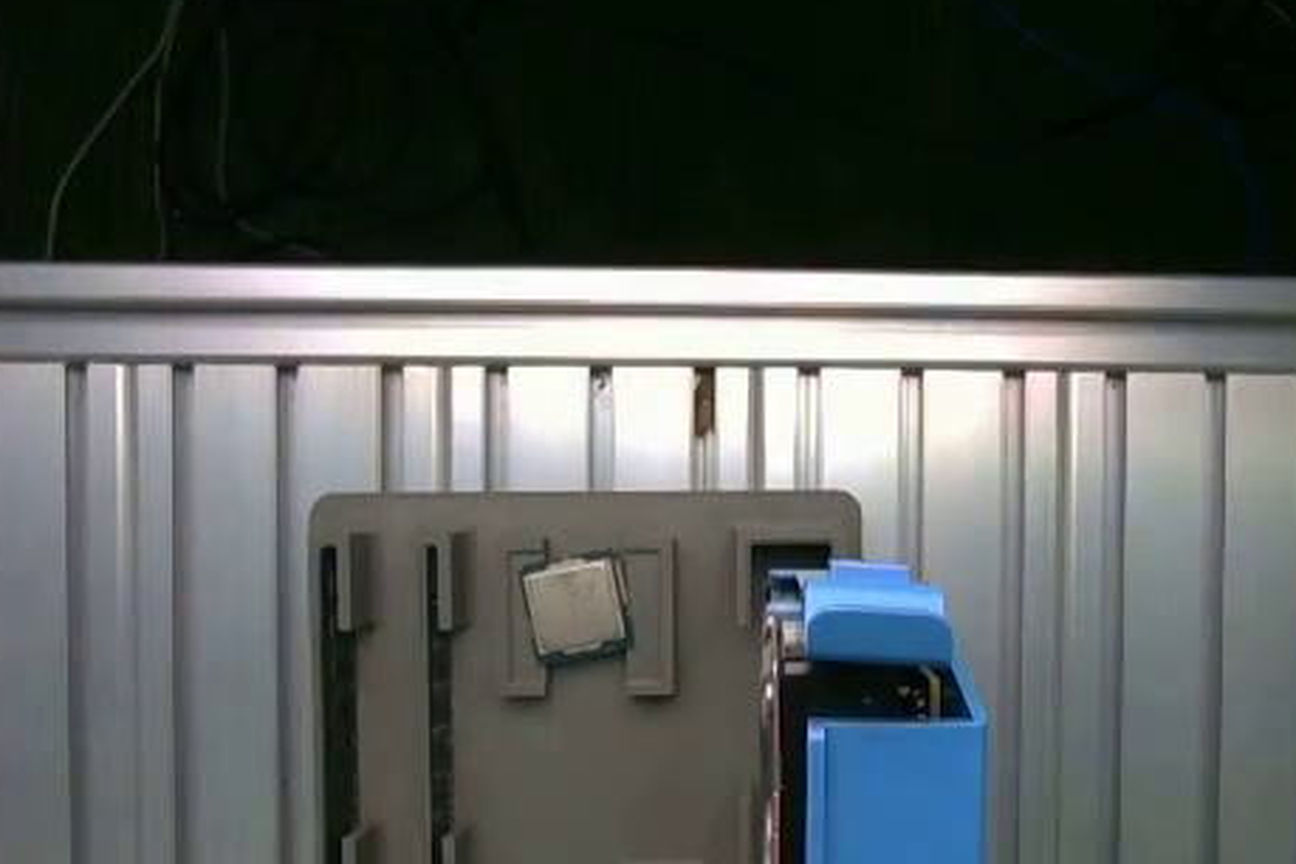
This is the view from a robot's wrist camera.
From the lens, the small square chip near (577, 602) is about 16.1 in away.
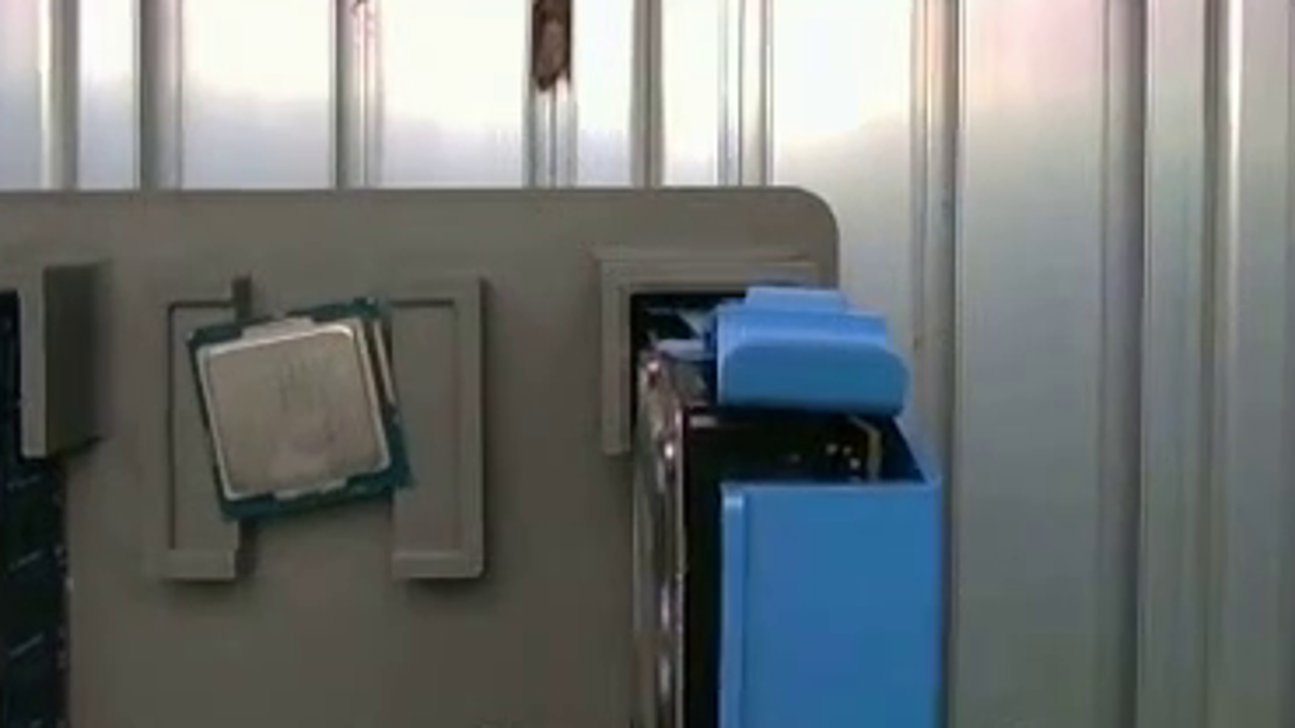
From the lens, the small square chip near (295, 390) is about 10.4 in away.
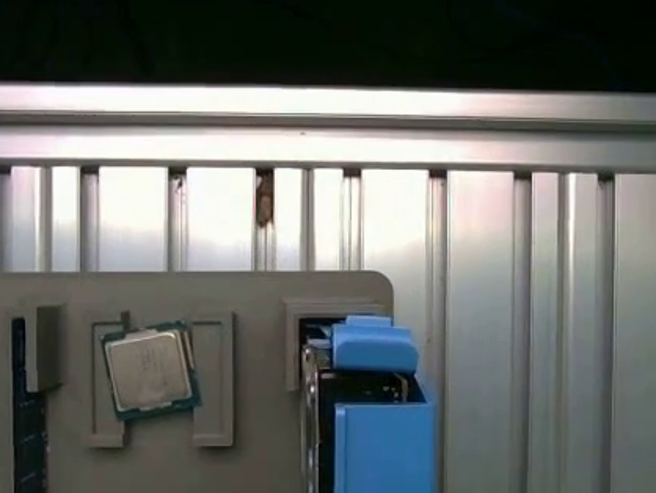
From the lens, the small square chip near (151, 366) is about 10.4 in away.
